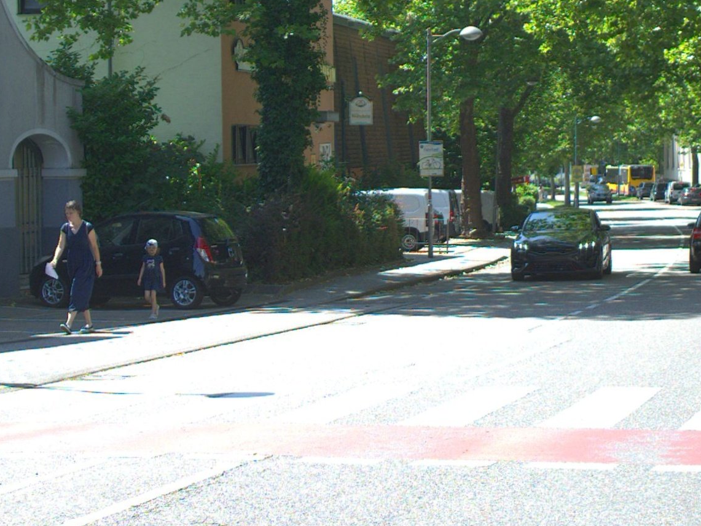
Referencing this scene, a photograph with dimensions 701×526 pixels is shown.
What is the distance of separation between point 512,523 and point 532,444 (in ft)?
11.1

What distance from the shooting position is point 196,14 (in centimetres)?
4638

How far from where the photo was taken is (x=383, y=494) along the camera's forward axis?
11.2m

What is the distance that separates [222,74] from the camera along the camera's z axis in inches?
1824

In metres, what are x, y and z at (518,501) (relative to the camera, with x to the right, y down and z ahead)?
(0.86, 1.22, 10.84)

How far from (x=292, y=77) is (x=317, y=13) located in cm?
131

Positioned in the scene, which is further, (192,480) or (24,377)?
(24,377)

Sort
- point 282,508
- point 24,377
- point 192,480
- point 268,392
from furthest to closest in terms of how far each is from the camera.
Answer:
point 24,377 > point 268,392 > point 192,480 > point 282,508

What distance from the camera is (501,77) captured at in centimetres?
6986

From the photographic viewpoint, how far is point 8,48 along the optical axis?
35.2 m

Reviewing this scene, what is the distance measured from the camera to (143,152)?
38.0 metres

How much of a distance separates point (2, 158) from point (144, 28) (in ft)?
24.0

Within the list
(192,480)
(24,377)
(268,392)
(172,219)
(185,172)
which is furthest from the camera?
(185,172)

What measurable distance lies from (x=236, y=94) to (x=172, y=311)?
16.4 meters

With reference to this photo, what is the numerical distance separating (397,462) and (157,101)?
26.9m

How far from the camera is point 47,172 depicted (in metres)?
37.3

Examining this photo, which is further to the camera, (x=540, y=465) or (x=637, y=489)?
(x=540, y=465)

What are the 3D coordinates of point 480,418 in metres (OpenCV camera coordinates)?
(0.94, 1.11, 15.26)

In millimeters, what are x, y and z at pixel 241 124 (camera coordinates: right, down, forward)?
(-2403, -3036, 46323)

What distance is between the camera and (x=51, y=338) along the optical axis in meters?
26.1

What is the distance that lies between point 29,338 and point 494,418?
11907mm

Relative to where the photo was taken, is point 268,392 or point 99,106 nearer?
point 268,392

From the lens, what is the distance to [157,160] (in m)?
37.7
